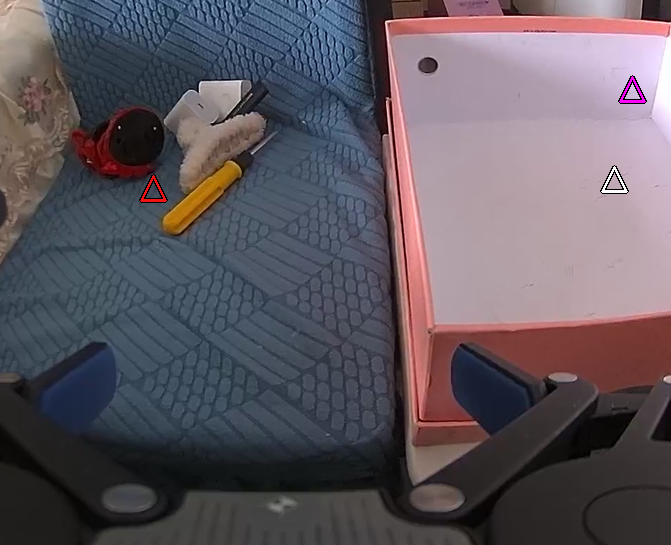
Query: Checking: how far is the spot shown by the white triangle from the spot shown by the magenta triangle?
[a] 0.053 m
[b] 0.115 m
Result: [b]
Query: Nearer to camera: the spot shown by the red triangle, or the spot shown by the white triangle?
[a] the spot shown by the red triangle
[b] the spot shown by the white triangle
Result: [b]
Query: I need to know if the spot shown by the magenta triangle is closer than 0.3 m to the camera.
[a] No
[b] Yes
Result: [a]
